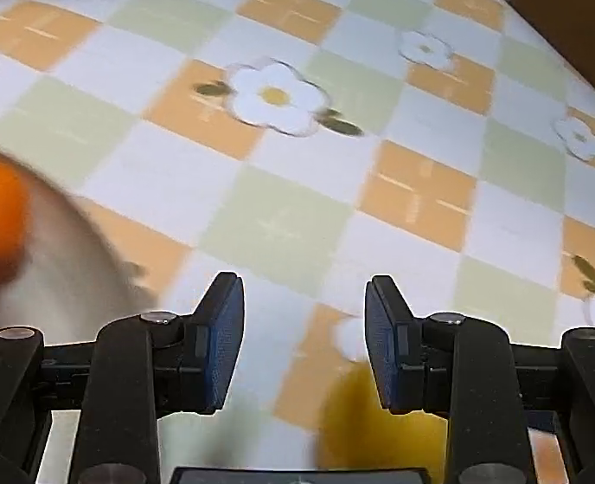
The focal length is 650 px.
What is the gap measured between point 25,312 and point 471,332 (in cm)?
17.4

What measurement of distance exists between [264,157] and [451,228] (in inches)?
3.88

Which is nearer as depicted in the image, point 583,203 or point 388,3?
point 583,203

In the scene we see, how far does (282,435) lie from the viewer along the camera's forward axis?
23.1cm

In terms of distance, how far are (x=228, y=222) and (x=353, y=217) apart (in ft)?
0.20

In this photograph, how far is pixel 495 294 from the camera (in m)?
0.30

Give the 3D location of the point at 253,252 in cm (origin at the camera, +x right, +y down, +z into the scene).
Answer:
(-1.8, 0.5, 27.5)

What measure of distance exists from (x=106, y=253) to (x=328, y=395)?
99mm

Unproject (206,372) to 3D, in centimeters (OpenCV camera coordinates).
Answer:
(-1.5, 2.2, 10.8)

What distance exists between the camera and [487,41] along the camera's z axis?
1.425 feet

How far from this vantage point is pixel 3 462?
0.06 metres

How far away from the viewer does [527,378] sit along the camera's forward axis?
0.10 meters

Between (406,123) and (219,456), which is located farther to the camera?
(406,123)

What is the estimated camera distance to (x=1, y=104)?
0.28 meters

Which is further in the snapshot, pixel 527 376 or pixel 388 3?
pixel 388 3

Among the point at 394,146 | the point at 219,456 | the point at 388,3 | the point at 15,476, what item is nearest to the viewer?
the point at 15,476

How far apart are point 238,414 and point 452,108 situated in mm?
229

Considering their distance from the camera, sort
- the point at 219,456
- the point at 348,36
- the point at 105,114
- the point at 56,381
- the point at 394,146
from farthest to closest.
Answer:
the point at 348,36
the point at 394,146
the point at 105,114
the point at 219,456
the point at 56,381

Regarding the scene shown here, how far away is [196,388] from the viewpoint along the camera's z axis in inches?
4.21

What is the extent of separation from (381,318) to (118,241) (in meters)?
0.15

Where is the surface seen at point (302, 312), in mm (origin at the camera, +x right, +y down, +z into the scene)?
(2, 29, 264)

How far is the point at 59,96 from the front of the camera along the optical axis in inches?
11.48

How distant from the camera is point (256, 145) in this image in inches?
12.22
